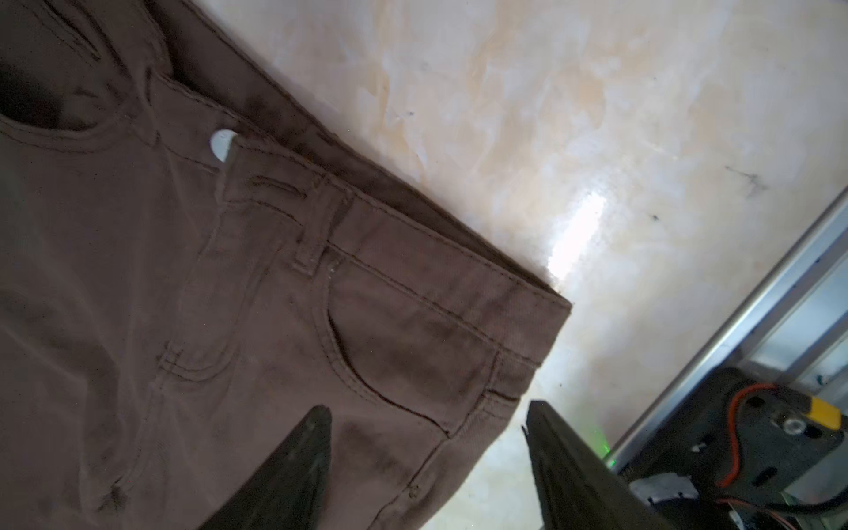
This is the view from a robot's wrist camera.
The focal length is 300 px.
If every pixel's x is replaced by image width minus x, does the pocket at (x=404, y=354) then sit to the left or right of the pale metal button at (x=222, y=137)?
left

Suppose the waistband at (x=513, y=315) gets towed away from the pale metal button at (x=222, y=137). Which side of the waistband at (x=513, y=315) is at the back, right or left?
left

If you read the photo like a line of English text, does the brown cloth at (x=216, y=297) come before or after the middle?
before

